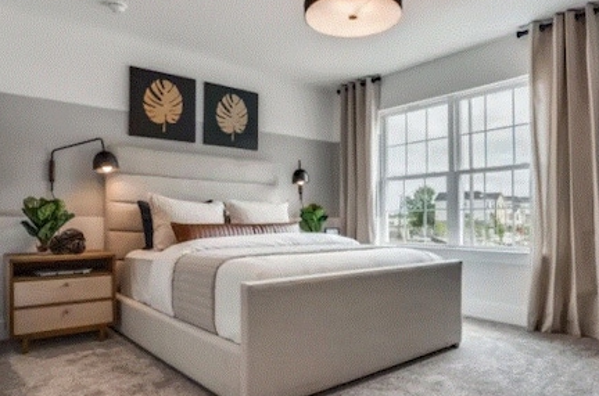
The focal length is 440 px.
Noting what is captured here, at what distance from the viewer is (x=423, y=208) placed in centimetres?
451

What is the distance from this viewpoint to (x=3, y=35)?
3453 millimetres

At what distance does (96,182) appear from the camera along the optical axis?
12.5ft

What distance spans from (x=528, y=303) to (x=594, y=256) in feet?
1.98

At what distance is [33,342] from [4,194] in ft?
3.65

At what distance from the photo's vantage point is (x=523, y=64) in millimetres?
3611

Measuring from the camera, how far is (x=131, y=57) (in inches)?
157

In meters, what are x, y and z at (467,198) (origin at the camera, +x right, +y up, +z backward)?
(1.62, -0.01, -4.11)

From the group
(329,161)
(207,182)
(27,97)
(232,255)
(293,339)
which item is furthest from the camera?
(329,161)

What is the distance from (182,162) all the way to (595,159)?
3396 millimetres

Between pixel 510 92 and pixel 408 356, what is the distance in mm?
2575

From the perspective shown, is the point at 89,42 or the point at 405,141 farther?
the point at 405,141

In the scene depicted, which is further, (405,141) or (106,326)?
(405,141)

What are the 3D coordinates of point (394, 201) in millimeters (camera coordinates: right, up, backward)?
(1068, -41, -4839)

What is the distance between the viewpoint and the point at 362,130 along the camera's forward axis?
16.3ft

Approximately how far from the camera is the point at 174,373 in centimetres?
258

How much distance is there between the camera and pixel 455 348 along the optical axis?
2.93 metres

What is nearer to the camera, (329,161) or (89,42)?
(89,42)

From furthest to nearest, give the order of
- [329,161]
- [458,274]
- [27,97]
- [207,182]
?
[329,161] → [207,182] → [27,97] → [458,274]

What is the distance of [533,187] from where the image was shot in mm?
3449

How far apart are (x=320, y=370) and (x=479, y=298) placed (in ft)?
7.65

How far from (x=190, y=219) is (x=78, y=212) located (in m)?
0.94

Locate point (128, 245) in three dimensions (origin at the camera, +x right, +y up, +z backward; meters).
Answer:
(-1.41, -0.40, -3.74)
